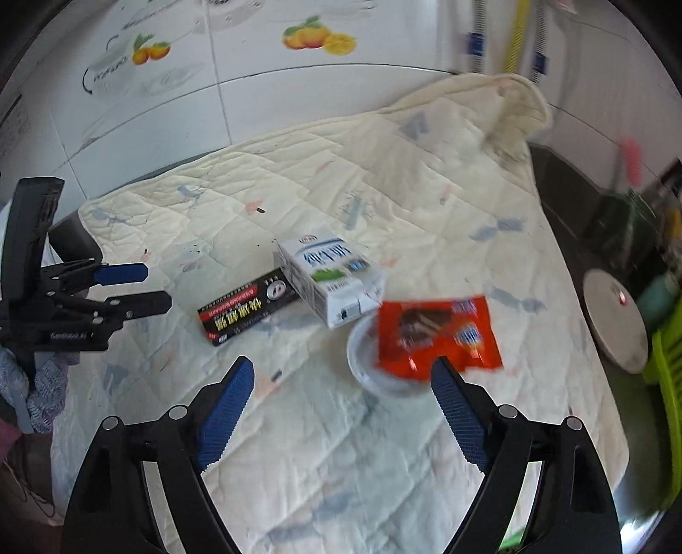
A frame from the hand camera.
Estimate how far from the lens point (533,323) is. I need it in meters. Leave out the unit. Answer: 0.249
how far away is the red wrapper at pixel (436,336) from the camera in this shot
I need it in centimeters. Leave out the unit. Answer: 20.7
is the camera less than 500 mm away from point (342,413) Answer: yep
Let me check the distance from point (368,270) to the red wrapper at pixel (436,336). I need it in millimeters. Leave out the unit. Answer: 84
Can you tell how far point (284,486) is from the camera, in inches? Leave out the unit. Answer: 6.7
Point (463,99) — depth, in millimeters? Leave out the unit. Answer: 229
